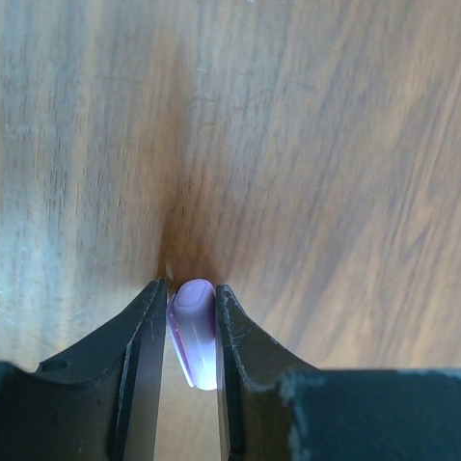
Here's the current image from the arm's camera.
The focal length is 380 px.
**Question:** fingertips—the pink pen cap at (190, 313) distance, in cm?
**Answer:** Approx. 1.2 cm.

